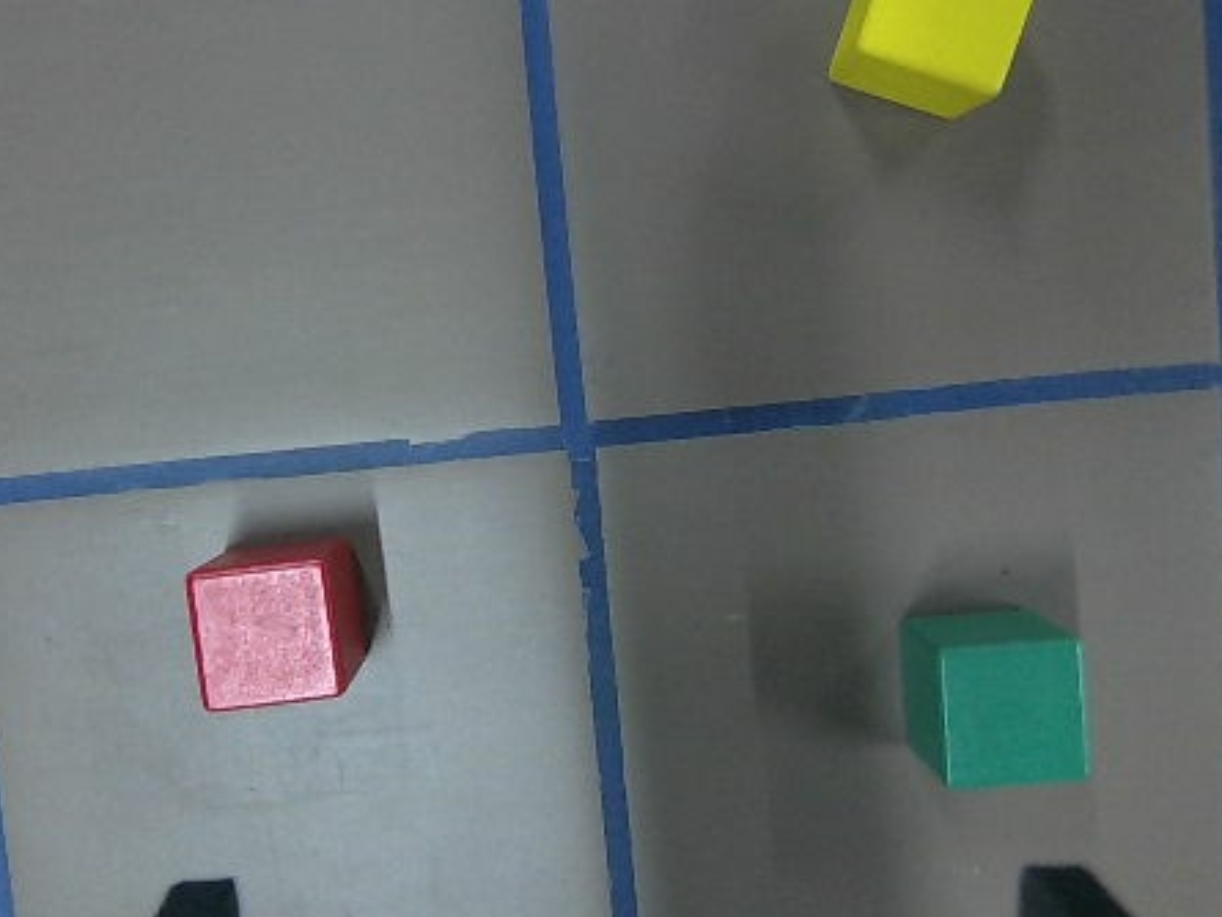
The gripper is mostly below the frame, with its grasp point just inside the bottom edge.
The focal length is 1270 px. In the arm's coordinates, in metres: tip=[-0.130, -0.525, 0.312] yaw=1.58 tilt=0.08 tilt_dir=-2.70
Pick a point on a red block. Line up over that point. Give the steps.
Red block: pixel (278, 610)
Going straight down, the gripper lands at: (591, 564)
Error right in the image ≈ -0.109 m
Error up in the image ≈ -0.008 m
Image right, in the arm's axes = (cos(yaw), sin(yaw)) = (cos(1.58), sin(1.58)) = (-0.009, 1.000)
Image up, in the arm's axes = (-sin(yaw), cos(yaw)) = (-1.000, -0.009)
Move = error right × image right + error up × image up = -0.109 × (-0.009, 1.000) + (-0.008) × (-1.000, -0.009) = (0.009, -0.109) m
Goal = tip + move = (-0.130, -0.525) + (0.009, -0.109) = (-0.121, -0.634) m
Distance to move = √(0.009² + (-0.109)²) = 0.109 m
Lined up to begin with (within 0.02 m)? 0.109 ≥ 0.02, so no
